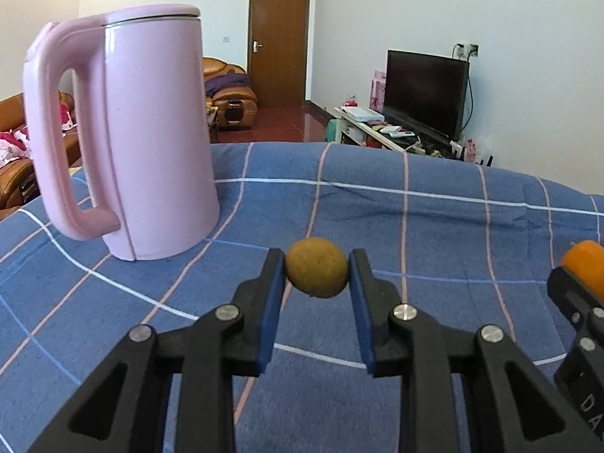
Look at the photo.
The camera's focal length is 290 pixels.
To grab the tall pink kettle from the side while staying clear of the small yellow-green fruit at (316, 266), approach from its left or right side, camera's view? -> left
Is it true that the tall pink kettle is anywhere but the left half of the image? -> no
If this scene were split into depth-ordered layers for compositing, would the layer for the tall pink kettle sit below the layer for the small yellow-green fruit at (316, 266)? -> yes
